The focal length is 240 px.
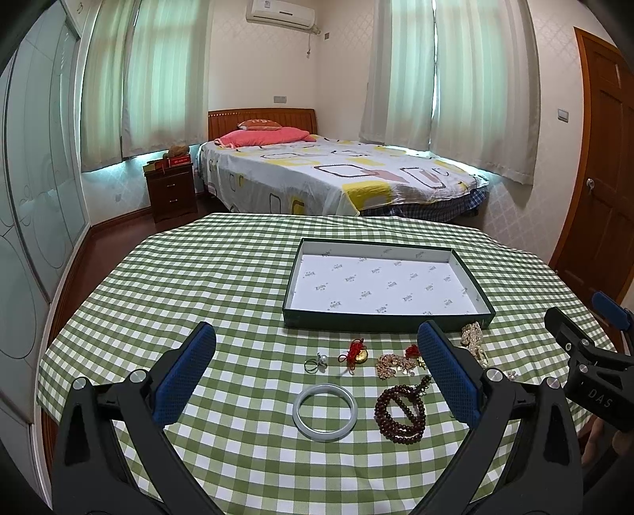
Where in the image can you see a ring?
(312, 364)

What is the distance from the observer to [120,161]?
61.65 inches

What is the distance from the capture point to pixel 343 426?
8.21 inches

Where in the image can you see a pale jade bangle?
(325, 412)

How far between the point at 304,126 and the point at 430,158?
67.29 inches

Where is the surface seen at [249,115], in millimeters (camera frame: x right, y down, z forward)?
(-742, -1525, 2263)

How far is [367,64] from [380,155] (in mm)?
1345

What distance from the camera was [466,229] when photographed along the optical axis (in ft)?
2.323

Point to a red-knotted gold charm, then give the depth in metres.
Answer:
(357, 353), 0.287 metres

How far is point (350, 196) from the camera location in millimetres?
732

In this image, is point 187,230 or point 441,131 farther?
point 441,131

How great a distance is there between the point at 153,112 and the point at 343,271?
7.882 ft

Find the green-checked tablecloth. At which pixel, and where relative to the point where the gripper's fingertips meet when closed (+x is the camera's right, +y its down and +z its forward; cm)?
[222, 277], offset (-17.5, 0.6, 29.5)

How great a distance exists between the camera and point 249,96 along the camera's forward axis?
2214 millimetres

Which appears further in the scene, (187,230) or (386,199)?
(386,199)

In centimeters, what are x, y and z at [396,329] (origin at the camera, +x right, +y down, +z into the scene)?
(11.1, 10.3, 32.0)

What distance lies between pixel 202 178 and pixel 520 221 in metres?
2.732

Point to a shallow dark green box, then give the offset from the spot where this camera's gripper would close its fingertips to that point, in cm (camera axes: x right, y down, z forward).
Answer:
[386,322], offset (9.4, 5.5, 18.2)

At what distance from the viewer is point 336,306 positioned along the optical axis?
371mm

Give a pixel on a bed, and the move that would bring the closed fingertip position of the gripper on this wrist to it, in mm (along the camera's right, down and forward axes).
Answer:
[337, 174], offset (73, -332, 734)

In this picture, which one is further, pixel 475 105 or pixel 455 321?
pixel 475 105

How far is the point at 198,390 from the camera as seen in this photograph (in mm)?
232

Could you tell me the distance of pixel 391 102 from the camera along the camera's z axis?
1781mm
